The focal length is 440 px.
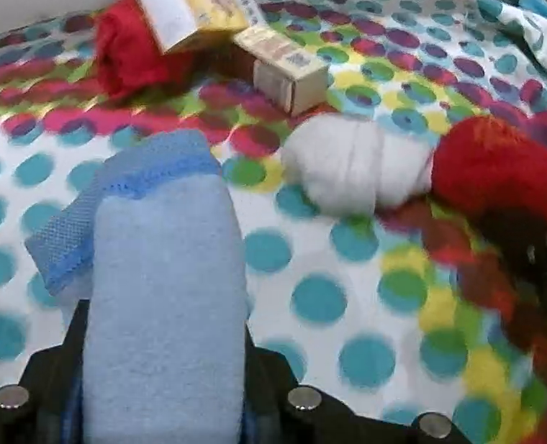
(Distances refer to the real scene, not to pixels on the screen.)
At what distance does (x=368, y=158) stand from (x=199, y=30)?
0.114 m

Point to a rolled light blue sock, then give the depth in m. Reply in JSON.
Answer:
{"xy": [165, 310], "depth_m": 0.093}

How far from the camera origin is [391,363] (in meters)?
0.172

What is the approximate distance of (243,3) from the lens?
0.268m

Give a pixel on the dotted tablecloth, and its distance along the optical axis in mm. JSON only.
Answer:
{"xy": [316, 296], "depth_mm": 188}

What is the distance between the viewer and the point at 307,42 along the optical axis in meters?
0.311

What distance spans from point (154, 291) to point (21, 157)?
18.0 centimetres

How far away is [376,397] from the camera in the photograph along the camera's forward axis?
0.163m

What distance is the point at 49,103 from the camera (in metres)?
0.252

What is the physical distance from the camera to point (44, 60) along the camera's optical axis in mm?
283

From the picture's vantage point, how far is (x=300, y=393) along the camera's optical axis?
0.277 ft

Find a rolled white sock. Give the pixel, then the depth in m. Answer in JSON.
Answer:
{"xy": [352, 162], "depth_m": 0.196}

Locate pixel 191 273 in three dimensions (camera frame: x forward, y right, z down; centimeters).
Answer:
(9.9, -1.8, 1.2)

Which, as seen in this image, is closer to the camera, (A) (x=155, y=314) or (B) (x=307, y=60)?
(A) (x=155, y=314)

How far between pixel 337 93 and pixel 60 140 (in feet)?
0.571

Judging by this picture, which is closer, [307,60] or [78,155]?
[78,155]

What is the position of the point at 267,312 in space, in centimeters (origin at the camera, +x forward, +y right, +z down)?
(18.2, -0.2, 3.7)

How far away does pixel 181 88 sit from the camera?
0.267 metres

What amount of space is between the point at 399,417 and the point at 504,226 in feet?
0.331

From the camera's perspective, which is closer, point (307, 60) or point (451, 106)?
point (307, 60)
